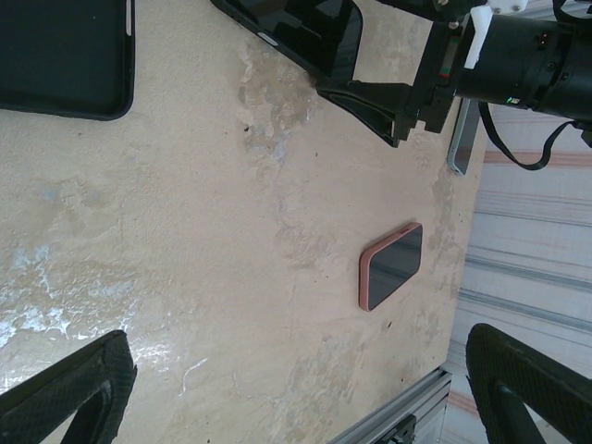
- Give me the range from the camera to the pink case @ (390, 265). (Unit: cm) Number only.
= 43.8
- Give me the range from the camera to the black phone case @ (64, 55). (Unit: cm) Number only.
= 16.3
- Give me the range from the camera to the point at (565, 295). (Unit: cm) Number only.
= 66.3
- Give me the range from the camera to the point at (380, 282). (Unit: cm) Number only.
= 42.2
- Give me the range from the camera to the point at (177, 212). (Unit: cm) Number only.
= 22.2
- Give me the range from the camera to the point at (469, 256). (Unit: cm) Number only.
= 77.3
